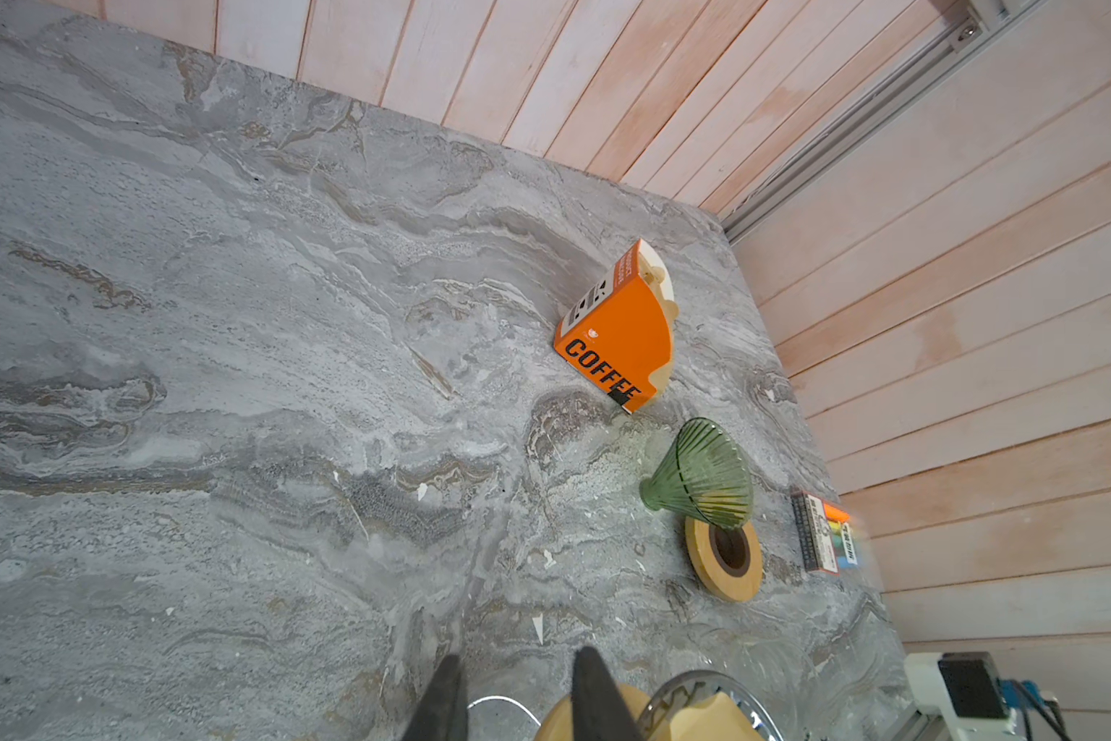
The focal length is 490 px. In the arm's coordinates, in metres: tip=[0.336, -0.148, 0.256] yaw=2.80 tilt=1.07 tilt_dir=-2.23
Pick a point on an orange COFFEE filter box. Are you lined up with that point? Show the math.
Orange COFFEE filter box: at (613, 341)
Where the gripper would land if it went straight down: (298, 694)
Offset right in the picture ≈ 0.216 m
Offset up in the picture ≈ 0.269 m
Picture right, in the arm's axes = (cos(yaw), sin(yaw)) = (cos(2.80), sin(2.80)) = (-0.942, 0.335)
Picture up, in the arm's axes = (-sin(yaw), cos(yaw)) = (-0.335, -0.942)
Move = offset right × picture right + offset up × picture up = 0.216 × (-0.942, 0.335) + 0.269 × (-0.335, -0.942) = (-0.294, -0.181) m
Target = tip + move = (0.336, -0.148) + (-0.294, -0.181) = (0.042, -0.329) m
Distance to move = √((-0.294)² + (-0.181)²) = 0.345 m
Lined up (within 0.02 m)? 0.345 ≥ 0.02, so no
